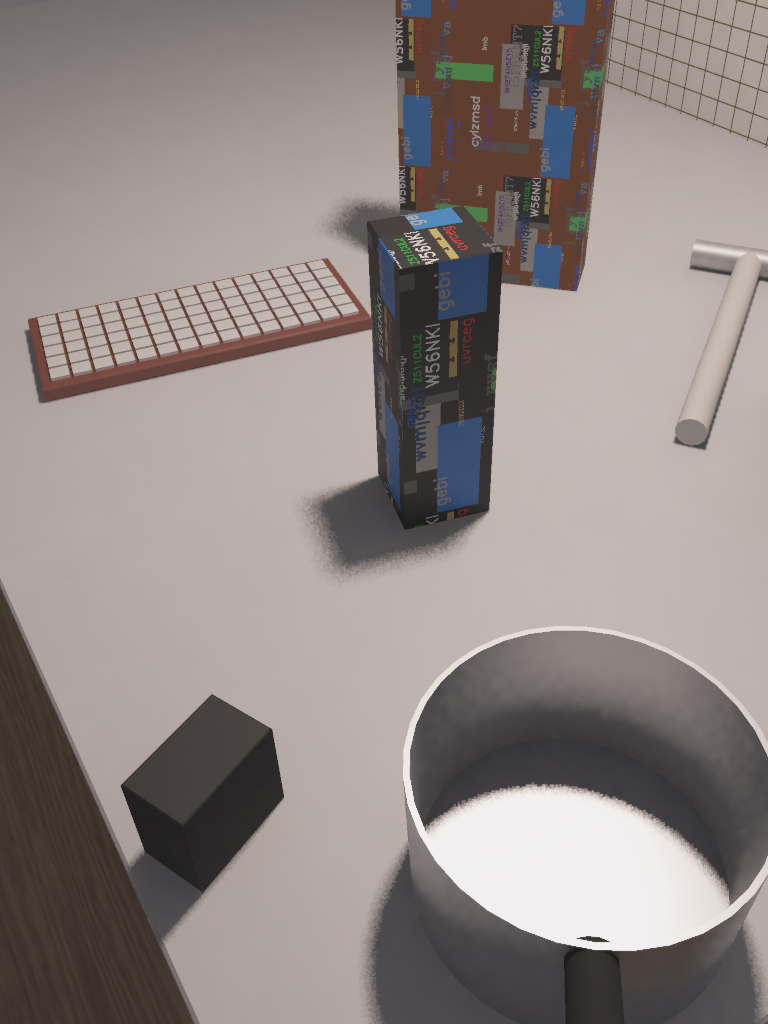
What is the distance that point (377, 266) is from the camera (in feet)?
2.033

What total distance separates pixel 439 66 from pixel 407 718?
58.4cm

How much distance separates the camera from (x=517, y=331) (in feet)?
2.987

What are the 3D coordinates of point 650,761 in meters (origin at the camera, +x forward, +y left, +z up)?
(0.547, -0.149, -0.139)

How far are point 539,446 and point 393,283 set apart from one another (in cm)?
23.8

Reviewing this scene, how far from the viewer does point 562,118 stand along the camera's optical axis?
33.83 inches

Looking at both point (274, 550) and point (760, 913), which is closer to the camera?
point (760, 913)

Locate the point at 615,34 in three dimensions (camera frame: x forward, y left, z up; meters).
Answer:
(1.357, -0.320, 0.661)

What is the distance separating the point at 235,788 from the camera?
1.626 feet

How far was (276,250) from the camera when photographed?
1048 mm

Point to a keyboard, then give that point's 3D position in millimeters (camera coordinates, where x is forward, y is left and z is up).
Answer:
(192, 327), at (907, 177, 171)

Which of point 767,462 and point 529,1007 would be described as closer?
point 529,1007

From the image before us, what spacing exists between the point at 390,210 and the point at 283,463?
0.465 metres

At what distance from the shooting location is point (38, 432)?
0.815 metres

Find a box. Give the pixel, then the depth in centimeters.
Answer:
[205, 791], 47.8 centimeters

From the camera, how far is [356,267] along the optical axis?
3.327 ft

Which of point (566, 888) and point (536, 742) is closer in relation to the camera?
point (566, 888)

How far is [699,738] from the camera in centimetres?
50.6

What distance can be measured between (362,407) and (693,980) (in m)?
0.517
